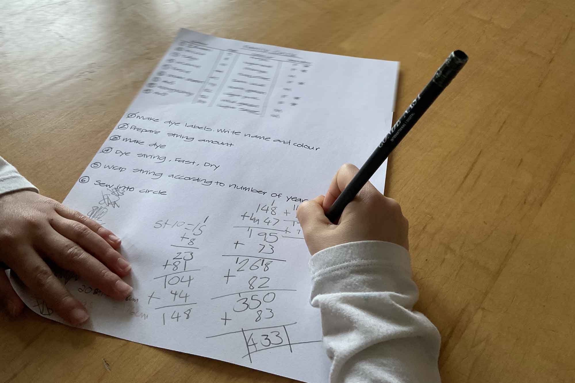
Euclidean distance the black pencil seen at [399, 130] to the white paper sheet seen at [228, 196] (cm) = 14
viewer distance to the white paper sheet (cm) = 45
